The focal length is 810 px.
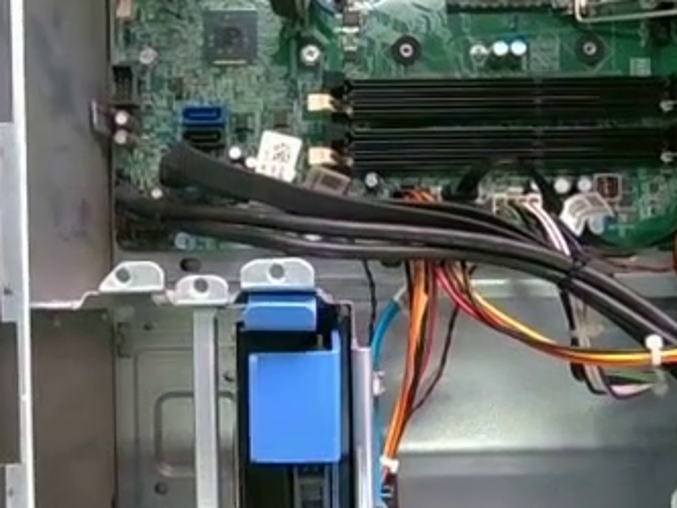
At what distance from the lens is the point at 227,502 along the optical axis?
195 millimetres

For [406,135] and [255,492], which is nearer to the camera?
[255,492]

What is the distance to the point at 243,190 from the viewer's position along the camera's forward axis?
0.863 ft

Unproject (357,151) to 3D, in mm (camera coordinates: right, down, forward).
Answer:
(8, -40, 327)

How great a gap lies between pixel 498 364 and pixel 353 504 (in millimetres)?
163

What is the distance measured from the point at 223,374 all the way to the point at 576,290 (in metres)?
0.130

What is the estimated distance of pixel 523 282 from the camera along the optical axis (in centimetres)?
34.6

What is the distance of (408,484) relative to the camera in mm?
341

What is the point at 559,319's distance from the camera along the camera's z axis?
34.6 centimetres

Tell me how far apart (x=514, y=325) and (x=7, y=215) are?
156 mm

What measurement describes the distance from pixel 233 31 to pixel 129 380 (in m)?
0.151

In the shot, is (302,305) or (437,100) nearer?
(302,305)

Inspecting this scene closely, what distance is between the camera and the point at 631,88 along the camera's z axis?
0.330 meters

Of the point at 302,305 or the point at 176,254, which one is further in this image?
the point at 176,254

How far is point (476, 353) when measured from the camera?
13.61 inches

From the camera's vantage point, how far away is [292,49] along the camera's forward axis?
335 mm

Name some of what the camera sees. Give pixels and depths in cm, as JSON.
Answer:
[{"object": "disk", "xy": [292, 398], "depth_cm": 18.8}]

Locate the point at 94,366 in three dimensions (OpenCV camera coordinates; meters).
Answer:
(-0.095, 0.044, 0.312)
